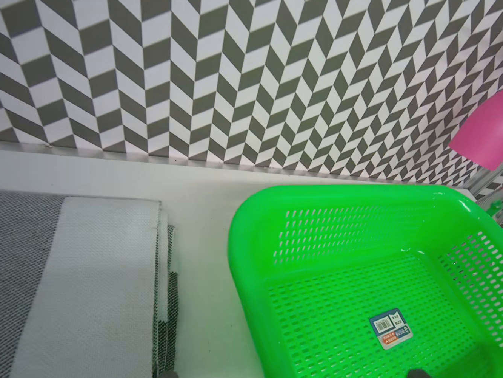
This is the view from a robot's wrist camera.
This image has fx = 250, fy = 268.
Should the hand be moved left or right to match up with the green basket at (340, 253)?
A) left
B) right
=> B
If the end effector travels 97 mm straight along where it's pointed, does it stop short of the green basket at (340, 253)?
A) No
B) Yes
=> B
